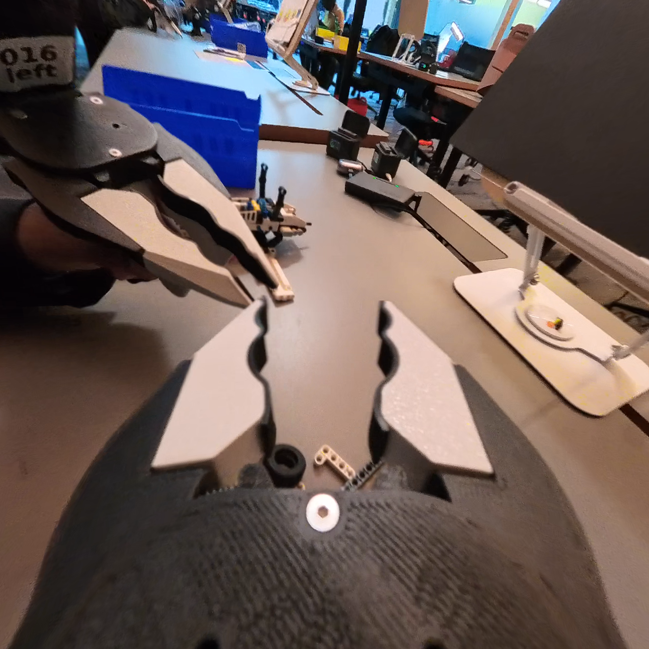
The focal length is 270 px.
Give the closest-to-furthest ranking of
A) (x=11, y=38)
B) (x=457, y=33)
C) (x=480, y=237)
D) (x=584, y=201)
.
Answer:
(x=11, y=38) → (x=584, y=201) → (x=480, y=237) → (x=457, y=33)

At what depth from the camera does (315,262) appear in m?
0.38

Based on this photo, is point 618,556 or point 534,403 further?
point 534,403

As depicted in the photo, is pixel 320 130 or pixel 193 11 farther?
pixel 193 11

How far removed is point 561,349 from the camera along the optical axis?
34.0 cm

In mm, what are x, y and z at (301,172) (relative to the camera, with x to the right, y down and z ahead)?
(-50, -323, 581)

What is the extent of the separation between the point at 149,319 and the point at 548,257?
2684 millimetres

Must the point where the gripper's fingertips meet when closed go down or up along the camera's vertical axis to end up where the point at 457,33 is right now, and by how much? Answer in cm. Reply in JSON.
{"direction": "up", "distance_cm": 487.9}

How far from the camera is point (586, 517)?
0.712ft

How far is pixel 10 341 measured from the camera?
233 mm

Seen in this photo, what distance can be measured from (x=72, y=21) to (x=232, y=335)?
17.2 centimetres

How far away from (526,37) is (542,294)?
6.741 ft

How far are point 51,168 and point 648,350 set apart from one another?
0.64 metres

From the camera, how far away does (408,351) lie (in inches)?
3.78

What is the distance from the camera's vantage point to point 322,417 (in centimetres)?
23.6

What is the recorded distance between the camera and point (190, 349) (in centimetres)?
25.9

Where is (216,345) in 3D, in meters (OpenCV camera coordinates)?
(-0.039, 0.007, 0.098)

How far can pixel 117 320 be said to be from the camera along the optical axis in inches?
10.46

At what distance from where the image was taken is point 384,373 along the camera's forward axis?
110 millimetres

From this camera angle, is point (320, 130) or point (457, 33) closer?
point (320, 130)

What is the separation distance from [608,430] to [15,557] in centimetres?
47.8

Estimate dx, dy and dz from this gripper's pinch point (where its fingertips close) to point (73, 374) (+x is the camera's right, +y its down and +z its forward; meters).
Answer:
(-0.207, 0.056, 0.072)

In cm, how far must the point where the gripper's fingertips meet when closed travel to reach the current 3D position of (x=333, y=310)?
17.4

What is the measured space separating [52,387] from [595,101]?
53.8cm

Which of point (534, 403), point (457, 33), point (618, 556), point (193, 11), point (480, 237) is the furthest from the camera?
point (457, 33)

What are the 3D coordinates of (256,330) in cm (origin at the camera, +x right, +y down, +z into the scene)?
(-2.6, 0.2, 10.6)

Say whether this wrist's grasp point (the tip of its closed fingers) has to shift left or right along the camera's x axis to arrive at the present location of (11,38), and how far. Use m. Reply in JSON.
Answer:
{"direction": "left", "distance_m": 0.137}
